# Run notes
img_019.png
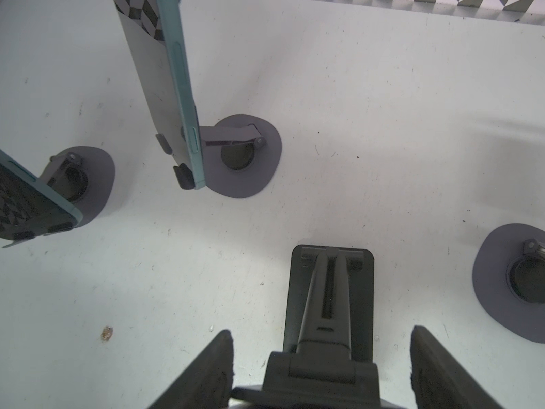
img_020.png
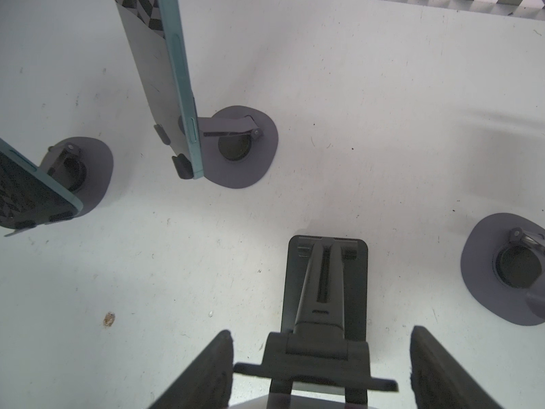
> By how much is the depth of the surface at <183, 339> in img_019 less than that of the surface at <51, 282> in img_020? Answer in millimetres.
49 mm
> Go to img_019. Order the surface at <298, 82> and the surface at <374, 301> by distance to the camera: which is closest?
The surface at <374, 301>
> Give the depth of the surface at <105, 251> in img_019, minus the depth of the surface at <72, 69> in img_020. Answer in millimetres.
-74 mm
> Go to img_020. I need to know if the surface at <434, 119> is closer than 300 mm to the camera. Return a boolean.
True
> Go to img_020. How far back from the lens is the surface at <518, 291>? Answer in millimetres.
151 mm
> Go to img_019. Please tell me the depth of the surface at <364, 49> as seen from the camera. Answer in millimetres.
245 mm
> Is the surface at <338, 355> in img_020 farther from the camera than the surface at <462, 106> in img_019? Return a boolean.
False
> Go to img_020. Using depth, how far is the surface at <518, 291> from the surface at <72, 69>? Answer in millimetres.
506 mm
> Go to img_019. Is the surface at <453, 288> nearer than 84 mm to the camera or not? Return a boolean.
False
